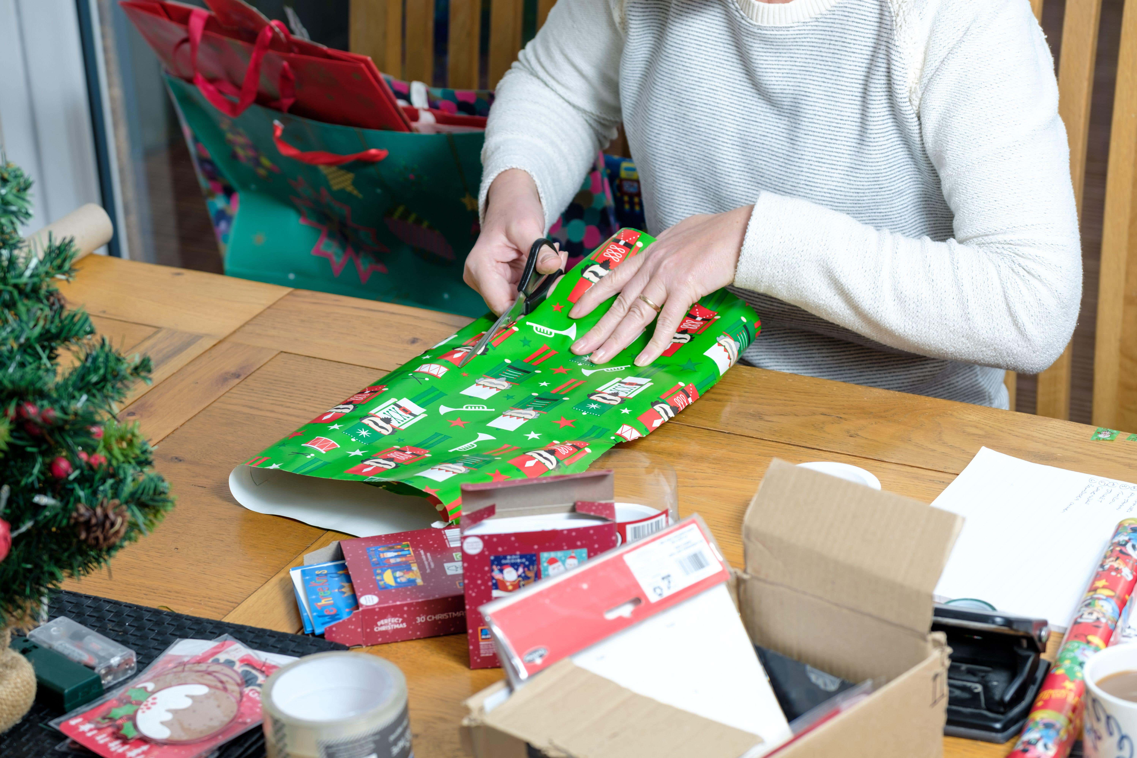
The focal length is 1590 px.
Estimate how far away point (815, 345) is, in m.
1.572
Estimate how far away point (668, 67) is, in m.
1.593
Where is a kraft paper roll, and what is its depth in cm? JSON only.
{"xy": [79, 228], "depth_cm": 161.1}
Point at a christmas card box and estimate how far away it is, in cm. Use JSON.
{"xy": [528, 539], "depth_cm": 96.3}
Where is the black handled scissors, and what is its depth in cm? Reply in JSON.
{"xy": [524, 294], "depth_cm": 138.3}
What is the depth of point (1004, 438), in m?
1.265
